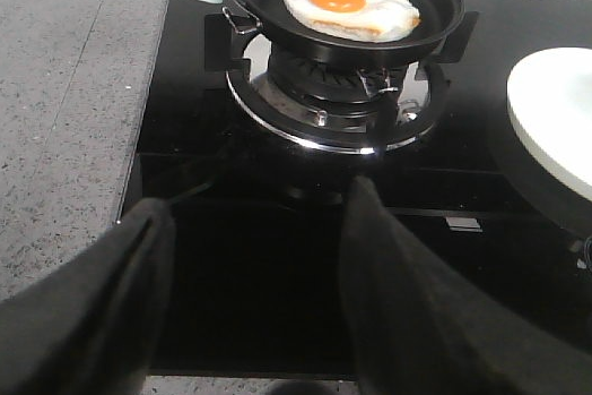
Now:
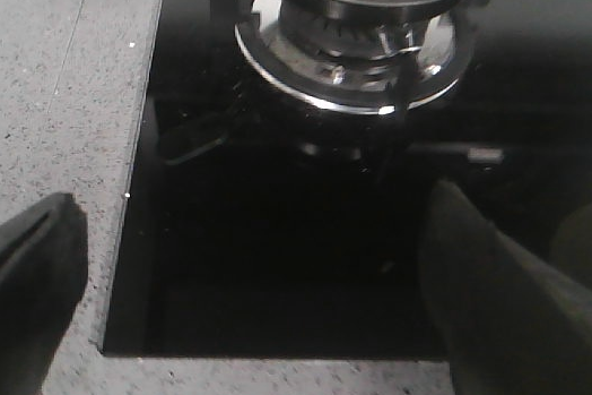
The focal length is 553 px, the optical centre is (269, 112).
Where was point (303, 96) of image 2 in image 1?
[288, 136]
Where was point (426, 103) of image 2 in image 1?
[403, 146]
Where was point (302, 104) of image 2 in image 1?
[287, 143]
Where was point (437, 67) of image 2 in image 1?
[414, 114]
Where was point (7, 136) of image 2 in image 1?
[4, 166]
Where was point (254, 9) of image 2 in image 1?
[245, 56]
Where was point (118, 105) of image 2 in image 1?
[112, 141]
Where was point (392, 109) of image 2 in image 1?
[371, 150]
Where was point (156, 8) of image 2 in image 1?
[152, 55]
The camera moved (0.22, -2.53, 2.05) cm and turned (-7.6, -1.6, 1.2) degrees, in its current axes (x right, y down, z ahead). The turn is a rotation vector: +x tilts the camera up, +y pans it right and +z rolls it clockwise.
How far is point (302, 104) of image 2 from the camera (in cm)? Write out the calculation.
Same point in image 1: (287, 143)
Lens distortion: small
Corrected for the turn = (287, 143) rotated by (7.6, 1.6, -1.2) degrees = (302, 69)
Parallax in y = 69 - 104 = -35 px
Pixels from centre = 69 - 112 = -43 px
Depth = (focal length * move down - pixels from centre * move ahead) / parallax = (553 * (-2.53) - (-43) * 2.05) / (-35) = (-1399.09 - (-88.15)) / (-35) = -1310.94 / (-35) = 37.5 cm
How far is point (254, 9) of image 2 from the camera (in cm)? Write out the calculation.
Same point in image 1: (245, 56)
Lens distortion: small
Corrected for the turn = (245, 56) rotated by (7.6, 1.6, -1.2) degrees = (258, -19)
Parallax in y = -19 - 9 = -28 px
Pixels from centre = -19 - 112 = -131 px
Depth = (focal length * move down - pixels from centre * move ahead) / parallax = (553 * (-2.53) - (-131) * 2.05) / (-28) = (-1399.09 - (-268.55)) / (-28) = -1130.54 / (-28) = 40.4 cm
